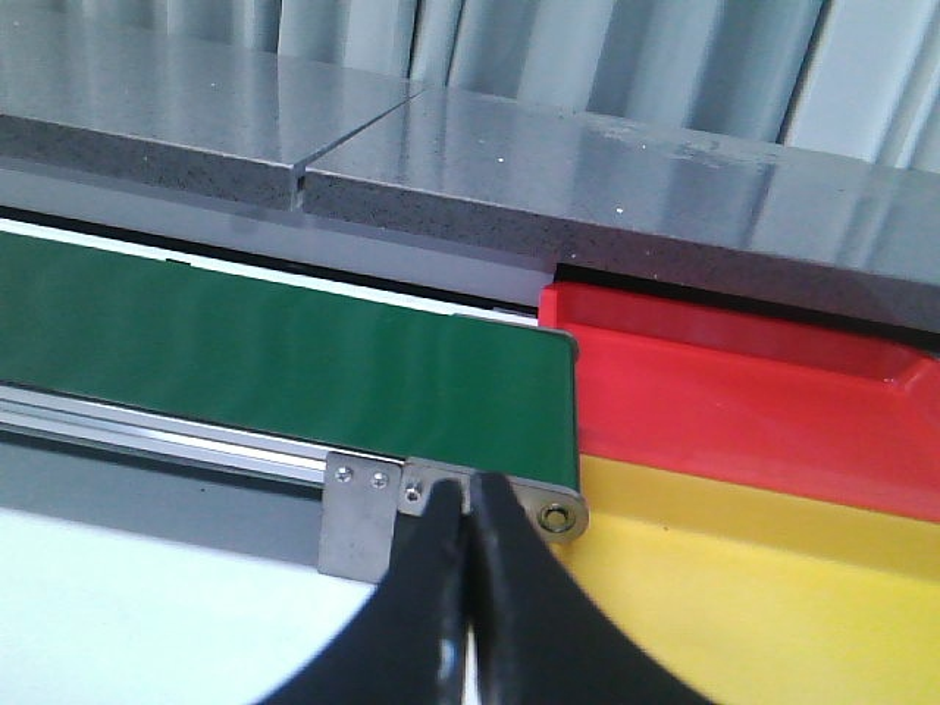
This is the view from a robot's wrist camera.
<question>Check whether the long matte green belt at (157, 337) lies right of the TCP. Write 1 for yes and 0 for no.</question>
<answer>0</answer>
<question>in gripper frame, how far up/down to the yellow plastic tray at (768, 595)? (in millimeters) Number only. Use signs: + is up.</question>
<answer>-178</answer>
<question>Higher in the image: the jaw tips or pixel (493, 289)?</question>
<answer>pixel (493, 289)</answer>
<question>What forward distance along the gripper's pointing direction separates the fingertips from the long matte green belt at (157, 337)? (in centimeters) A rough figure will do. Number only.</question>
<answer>25</answer>
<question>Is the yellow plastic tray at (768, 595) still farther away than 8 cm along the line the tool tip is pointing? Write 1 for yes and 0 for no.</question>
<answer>1</answer>
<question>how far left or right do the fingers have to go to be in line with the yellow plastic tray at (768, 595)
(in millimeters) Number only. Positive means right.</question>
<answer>+147</answer>
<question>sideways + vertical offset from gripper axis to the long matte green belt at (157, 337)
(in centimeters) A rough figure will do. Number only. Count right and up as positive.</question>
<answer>(-16, -6)</answer>
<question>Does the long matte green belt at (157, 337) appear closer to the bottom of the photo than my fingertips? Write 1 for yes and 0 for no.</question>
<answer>0</answer>
